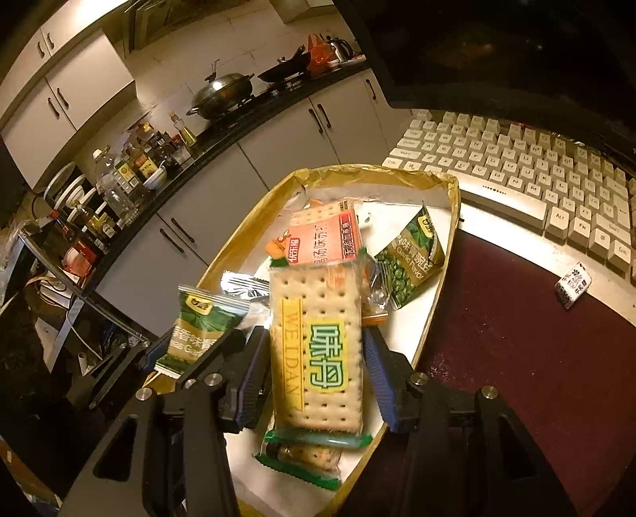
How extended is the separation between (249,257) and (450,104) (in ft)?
1.022

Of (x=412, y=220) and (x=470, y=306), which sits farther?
(x=412, y=220)

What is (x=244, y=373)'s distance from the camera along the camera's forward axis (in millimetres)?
81

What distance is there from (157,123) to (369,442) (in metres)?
1.437

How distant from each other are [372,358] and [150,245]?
34.82 inches

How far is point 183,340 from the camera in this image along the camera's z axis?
0.422 ft

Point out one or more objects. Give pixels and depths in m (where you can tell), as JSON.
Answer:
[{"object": "green-and-yellow label", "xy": [315, 350], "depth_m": 0.112}, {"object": "dark red tabletop", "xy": [517, 378]}, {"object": "small wrapped sweet", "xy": [574, 286]}, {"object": "crumpled silver foil wrapper", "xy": [243, 284], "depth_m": 0.186}, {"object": "green-edged cracker packet", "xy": [301, 457], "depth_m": 0.113}, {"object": "white keyboard", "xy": [517, 167]}]

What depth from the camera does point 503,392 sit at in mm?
103

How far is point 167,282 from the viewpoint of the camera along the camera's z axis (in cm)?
80.7

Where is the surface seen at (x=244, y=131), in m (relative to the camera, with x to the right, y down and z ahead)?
(-0.272, -0.511, 0.784)

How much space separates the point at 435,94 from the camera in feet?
0.749

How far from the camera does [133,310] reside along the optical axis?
0.741m

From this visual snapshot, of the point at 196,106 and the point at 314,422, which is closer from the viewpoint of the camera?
the point at 314,422

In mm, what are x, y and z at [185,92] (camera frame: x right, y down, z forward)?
(-705, -934, 914)

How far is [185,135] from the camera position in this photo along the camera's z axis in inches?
36.67

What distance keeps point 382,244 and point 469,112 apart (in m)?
0.216

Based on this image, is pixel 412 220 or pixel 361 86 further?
pixel 361 86

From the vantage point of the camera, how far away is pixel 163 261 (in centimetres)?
77.0
